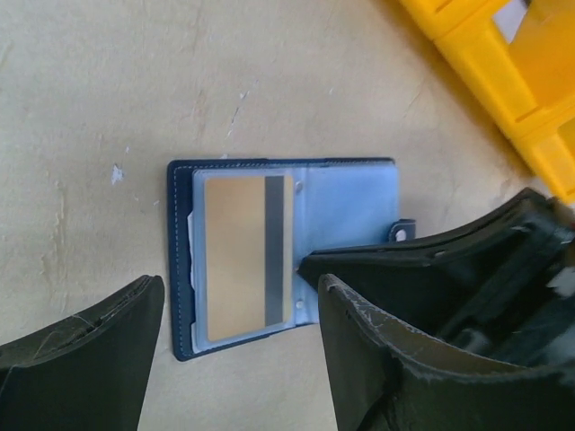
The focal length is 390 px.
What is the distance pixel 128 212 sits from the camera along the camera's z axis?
0.177 meters

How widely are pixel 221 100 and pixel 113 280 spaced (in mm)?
105

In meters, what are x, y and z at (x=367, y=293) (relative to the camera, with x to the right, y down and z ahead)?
(0.041, 0.040, 0.200)

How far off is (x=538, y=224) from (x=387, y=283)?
0.068m

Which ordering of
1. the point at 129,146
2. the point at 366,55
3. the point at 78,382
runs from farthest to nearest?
the point at 366,55 → the point at 129,146 → the point at 78,382

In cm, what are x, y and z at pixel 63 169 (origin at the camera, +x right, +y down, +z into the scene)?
(-9.7, -2.0, 15.9)

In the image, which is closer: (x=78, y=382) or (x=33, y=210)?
(x=78, y=382)

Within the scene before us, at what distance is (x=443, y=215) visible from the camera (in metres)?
0.323

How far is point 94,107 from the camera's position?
6.48 inches

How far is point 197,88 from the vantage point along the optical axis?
0.192 m

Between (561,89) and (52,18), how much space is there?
0.328 metres

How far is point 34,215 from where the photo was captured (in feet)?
0.506

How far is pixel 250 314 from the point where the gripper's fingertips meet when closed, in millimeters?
72

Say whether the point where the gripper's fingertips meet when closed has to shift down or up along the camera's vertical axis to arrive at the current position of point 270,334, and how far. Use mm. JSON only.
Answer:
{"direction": "down", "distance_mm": 44}

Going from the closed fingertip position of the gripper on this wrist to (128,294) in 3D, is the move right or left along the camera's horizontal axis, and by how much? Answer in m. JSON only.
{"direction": "left", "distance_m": 0.029}

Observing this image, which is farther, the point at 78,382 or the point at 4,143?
the point at 4,143

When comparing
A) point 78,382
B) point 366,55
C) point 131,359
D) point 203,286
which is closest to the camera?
point 78,382

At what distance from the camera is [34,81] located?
15.0 centimetres

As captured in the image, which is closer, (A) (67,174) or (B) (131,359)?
(B) (131,359)

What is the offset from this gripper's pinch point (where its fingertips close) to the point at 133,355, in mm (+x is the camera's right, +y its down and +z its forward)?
(-25, 13, -41)

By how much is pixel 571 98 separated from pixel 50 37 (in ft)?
1.079

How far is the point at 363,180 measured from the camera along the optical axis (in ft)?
0.834

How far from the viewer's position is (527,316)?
0.153m

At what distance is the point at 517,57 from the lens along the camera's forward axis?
13.28 inches

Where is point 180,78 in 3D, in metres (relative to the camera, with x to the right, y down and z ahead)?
(-0.053, -0.067, 0.186)

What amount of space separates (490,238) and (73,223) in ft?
0.577

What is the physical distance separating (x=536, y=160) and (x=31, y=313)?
37.6 cm
